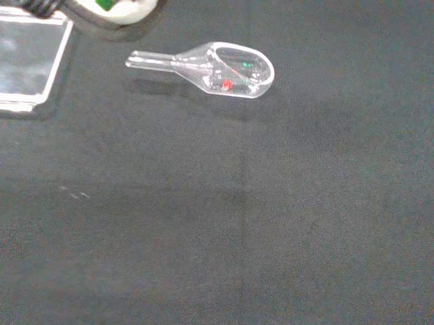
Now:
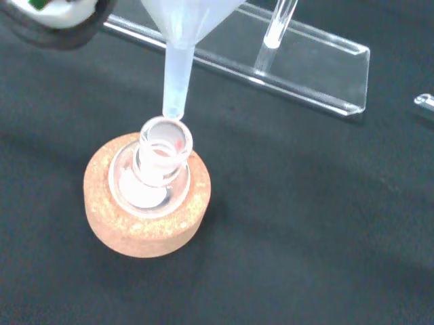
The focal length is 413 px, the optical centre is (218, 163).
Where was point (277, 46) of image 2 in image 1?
out of view
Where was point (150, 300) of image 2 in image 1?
out of view
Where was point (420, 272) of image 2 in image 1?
[85, 309]
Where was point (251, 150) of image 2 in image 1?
out of view
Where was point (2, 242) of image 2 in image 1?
out of view
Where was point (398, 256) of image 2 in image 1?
[54, 295]
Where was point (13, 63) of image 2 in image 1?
out of view
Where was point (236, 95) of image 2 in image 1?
out of view
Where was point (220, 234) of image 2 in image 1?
out of view
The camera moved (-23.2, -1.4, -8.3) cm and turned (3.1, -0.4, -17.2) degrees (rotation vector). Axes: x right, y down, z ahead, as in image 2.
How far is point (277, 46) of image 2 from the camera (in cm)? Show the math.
Same point in image 1: out of view, so can't triangulate
Depth by eye ≈ 40.4 cm
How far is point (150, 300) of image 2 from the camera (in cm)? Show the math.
Same point in image 1: out of view, so can't triangulate
Depth by eye ≈ 24.5 cm
